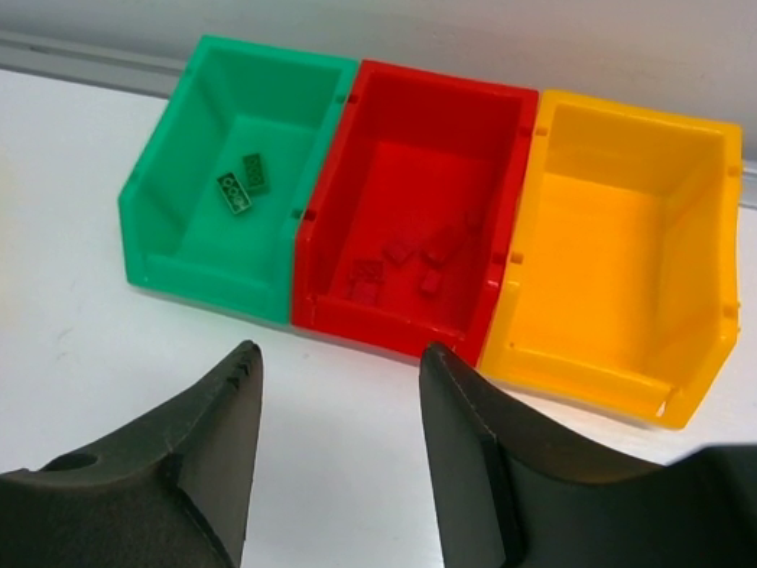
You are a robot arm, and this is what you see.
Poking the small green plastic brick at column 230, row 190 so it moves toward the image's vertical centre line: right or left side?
left
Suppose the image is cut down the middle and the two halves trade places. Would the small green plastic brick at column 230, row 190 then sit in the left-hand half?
no
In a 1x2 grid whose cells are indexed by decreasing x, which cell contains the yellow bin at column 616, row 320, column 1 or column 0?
column 0
